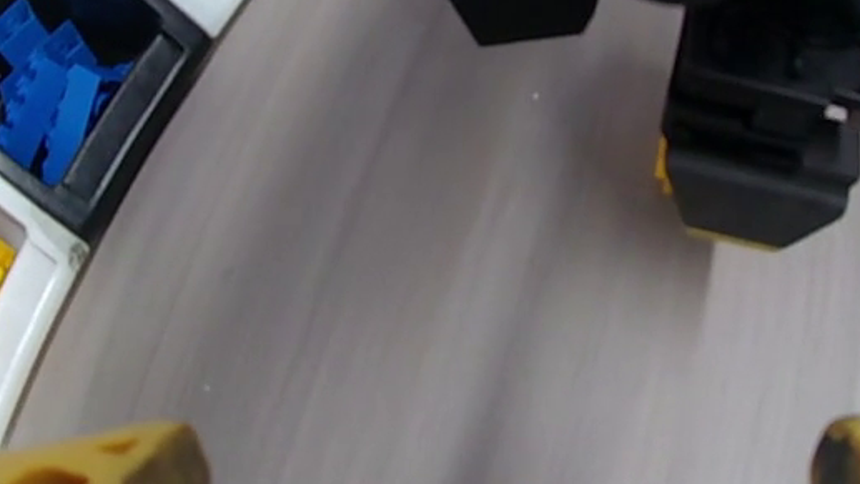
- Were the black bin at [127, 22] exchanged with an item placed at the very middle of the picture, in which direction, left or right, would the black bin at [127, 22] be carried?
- Right
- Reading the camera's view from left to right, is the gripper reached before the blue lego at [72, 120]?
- No
